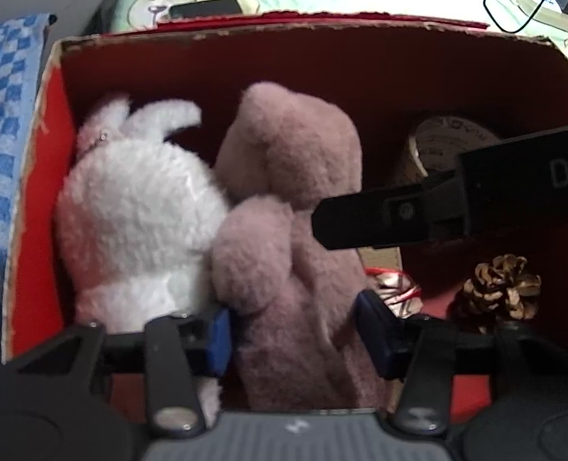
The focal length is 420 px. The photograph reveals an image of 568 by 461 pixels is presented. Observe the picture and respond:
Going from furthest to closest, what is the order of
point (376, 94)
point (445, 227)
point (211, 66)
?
point (376, 94) > point (211, 66) > point (445, 227)

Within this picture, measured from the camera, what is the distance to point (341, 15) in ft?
0.628

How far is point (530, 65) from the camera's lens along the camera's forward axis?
0.226 meters

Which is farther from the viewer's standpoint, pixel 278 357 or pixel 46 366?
pixel 278 357

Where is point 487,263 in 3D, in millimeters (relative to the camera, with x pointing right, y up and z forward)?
(131, -24, 248)

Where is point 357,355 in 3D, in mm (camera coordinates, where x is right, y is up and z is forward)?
(25, -44, 139)

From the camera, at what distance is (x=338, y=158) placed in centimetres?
16.4

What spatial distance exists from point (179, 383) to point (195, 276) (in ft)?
0.239

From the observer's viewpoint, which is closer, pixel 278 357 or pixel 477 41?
pixel 278 357

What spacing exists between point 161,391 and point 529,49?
27.3 cm

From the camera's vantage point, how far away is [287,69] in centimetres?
20.5

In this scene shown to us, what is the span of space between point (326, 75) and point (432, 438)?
196mm

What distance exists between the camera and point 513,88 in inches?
9.65

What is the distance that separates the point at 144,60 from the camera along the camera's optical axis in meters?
0.179

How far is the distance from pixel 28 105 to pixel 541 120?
0.440 meters

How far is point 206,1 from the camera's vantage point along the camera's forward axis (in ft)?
1.286

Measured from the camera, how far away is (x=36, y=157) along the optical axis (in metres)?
0.137

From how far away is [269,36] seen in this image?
18.5cm

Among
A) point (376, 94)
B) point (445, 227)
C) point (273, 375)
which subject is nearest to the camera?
point (445, 227)

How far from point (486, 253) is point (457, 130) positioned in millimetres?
92

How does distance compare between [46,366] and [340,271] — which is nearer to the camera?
[46,366]

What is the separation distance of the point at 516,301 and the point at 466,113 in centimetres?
13.5

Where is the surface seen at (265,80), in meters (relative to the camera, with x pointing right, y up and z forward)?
(-0.010, 0.078, 0.208)
